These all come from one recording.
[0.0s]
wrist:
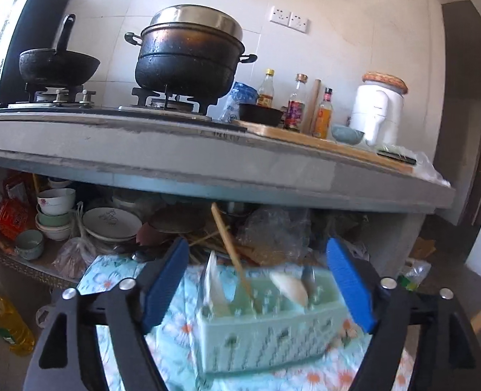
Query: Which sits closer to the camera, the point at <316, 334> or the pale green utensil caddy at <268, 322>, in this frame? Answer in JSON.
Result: {"result": "pale green utensil caddy at <268, 322>"}
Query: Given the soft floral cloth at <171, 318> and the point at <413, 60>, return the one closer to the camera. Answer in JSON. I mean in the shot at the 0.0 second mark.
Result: {"result": "soft floral cloth at <171, 318>"}
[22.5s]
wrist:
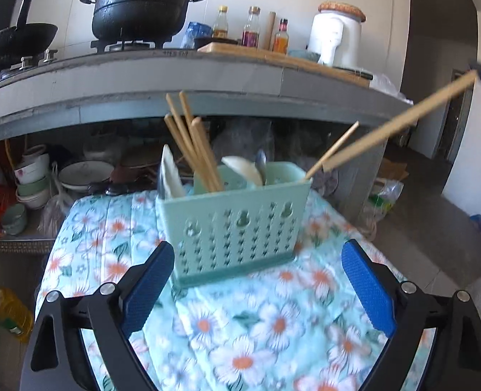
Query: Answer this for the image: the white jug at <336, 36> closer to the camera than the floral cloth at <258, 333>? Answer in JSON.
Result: {"result": false}
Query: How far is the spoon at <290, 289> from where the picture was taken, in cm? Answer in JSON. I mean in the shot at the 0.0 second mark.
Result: {"result_cm": 21.4}
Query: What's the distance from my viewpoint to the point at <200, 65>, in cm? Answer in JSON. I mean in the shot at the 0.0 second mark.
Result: {"result_cm": 42.2}
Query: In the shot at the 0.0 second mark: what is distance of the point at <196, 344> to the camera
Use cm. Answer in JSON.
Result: {"result_cm": 27.1}
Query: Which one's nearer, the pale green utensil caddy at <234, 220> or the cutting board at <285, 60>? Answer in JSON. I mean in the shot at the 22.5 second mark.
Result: {"result": "pale green utensil caddy"}
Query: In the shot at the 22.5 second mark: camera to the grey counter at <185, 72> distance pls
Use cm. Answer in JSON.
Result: {"result_cm": 30.7}
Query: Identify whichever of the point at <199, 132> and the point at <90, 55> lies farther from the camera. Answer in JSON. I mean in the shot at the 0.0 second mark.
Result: {"result": "point at <90, 55>"}
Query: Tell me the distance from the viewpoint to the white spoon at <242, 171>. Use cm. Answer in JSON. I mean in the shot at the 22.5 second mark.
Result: {"result_cm": 24.2}
